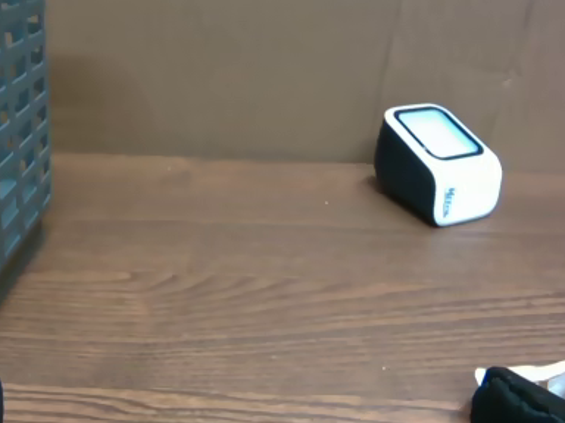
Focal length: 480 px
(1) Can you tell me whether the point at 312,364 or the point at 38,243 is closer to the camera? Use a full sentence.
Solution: Of the two, the point at 312,364 and the point at 38,243, the one nearest the camera is the point at 312,364.
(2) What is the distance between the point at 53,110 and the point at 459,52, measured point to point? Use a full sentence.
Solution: The segment joining the point at 53,110 and the point at 459,52 has a length of 50.0 cm.
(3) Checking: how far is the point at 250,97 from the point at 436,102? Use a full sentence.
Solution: A string stretched from the point at 250,97 to the point at 436,102 would measure 22.5 cm.
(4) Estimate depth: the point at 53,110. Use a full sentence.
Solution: From where the picture was taken, the point at 53,110 is about 58.9 cm away.
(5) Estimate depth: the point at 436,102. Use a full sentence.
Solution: The camera's distance to the point at 436,102 comes out to 61.1 cm.
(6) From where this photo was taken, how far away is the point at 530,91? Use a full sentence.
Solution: The point at 530,91 sits 61.1 cm from the camera.
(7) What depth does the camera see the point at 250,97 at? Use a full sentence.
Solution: The camera's distance to the point at 250,97 comes out to 59.8 cm.
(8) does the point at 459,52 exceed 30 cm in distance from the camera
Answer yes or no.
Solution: yes
